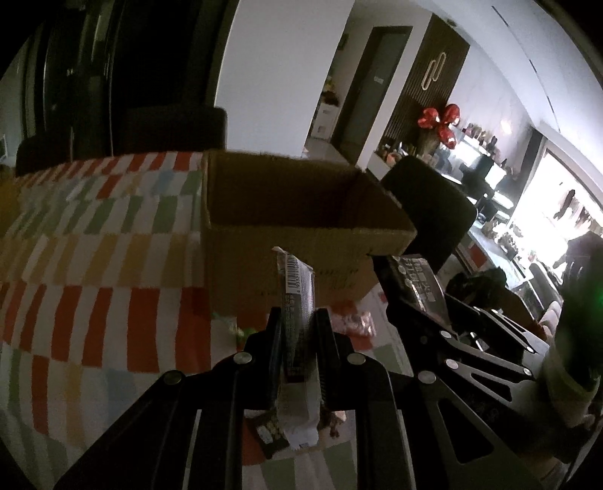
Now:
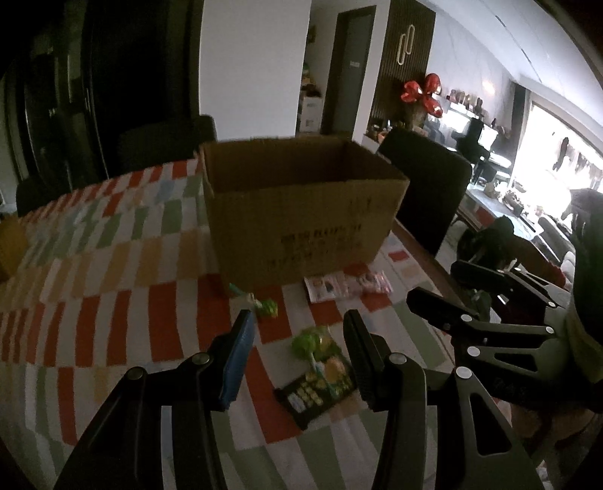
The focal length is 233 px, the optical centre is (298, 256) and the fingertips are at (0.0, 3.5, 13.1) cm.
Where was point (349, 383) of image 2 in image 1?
[318, 423]
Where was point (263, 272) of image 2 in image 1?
[250, 300]
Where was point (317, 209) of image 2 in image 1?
[318, 250]
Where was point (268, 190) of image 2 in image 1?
[266, 227]
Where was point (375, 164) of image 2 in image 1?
[385, 207]
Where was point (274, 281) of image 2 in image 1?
[260, 308]
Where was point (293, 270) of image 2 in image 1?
[280, 301]
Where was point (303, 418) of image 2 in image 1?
[269, 448]
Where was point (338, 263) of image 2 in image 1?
[326, 299]
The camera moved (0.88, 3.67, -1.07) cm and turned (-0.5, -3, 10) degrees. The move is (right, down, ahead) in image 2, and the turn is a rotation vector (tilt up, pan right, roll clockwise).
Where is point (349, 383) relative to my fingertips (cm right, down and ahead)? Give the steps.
In image 1: (318, 423)
Lens distortion: too large to triangulate
Depth by eye ≈ 21.6 cm
Right of the camera ≈ 5.4 cm
Down from the camera ≈ 13.4 cm
Offset = (right, down, depth) − fingertips = (5.4, 13.4, 21.6) − (0.0, 3.5, 13.1) = (5.4, 9.9, 8.5) cm
Between the fingers? no
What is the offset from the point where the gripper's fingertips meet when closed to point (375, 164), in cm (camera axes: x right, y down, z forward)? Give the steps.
In image 1: (385, 207)
Lens distortion: too large to triangulate
Depth by eye ≈ 30.1 cm
Right of the camera ≈ 11.0 cm
Down from the camera ≈ -13.1 cm
Offset = (right, down, depth) − fingertips = (11.0, -13.1, 30.1) − (0.0, 3.5, 13.1) = (11.0, -16.6, 17.0) cm
Between the fingers? no
